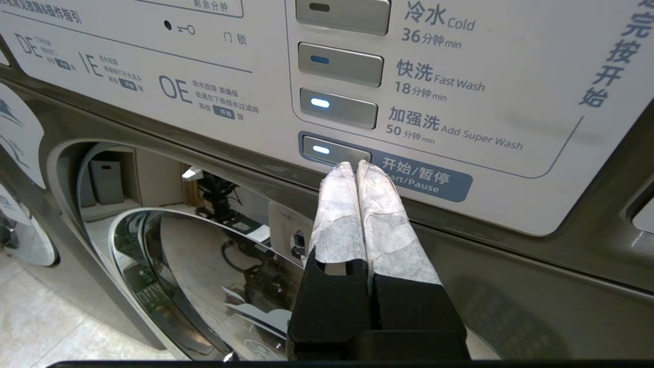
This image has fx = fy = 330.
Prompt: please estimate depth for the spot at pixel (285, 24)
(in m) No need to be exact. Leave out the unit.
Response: 0.13

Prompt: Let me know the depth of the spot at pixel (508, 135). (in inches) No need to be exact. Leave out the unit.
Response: 5

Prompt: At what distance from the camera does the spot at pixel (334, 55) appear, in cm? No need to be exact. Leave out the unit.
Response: 13

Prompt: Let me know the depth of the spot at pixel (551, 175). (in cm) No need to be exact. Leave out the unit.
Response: 12

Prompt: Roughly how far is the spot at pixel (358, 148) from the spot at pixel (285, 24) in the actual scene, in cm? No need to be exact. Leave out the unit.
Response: 6

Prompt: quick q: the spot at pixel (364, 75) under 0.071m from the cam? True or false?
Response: false

